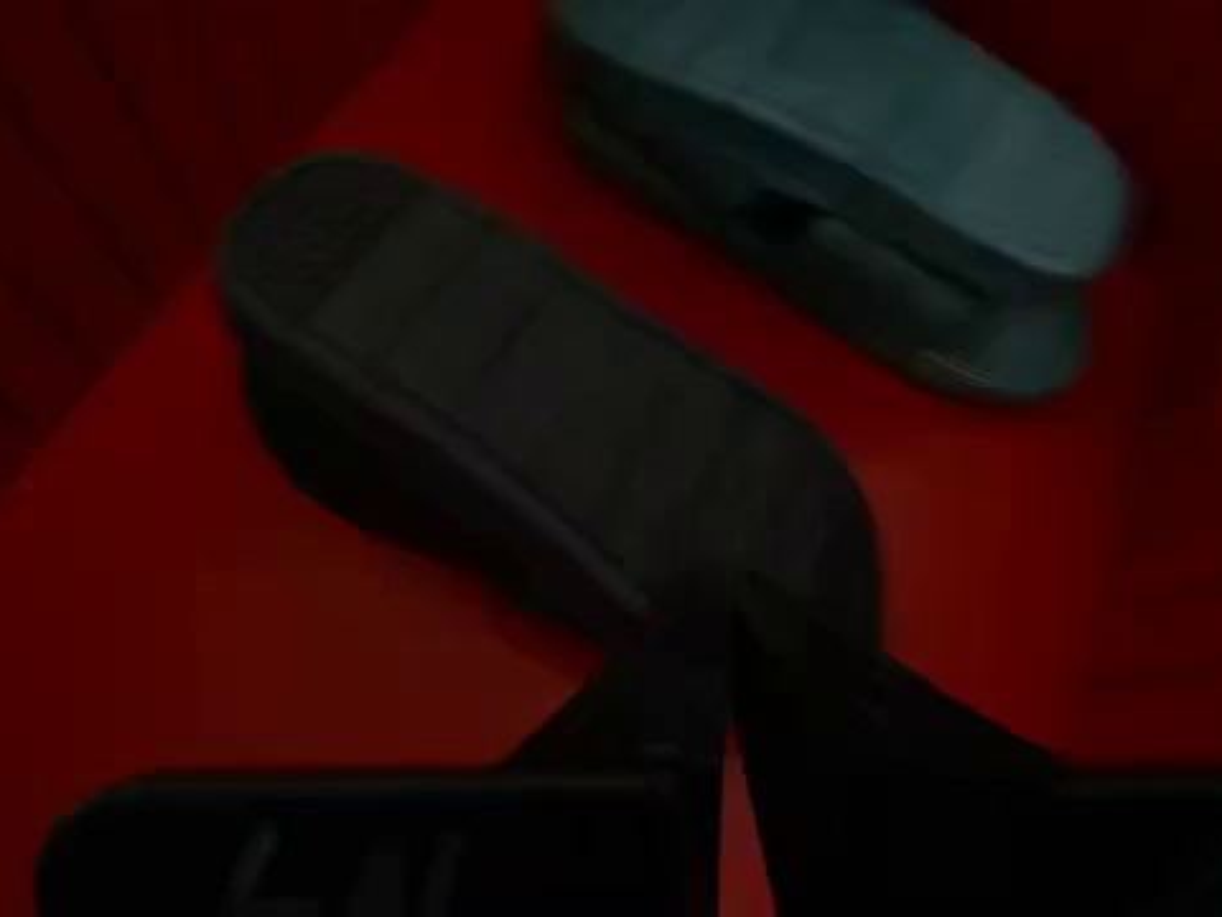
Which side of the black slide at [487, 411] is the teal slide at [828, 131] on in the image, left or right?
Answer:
right
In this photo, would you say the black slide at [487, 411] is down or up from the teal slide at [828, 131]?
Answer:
down
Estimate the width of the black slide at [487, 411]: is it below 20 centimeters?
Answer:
Yes
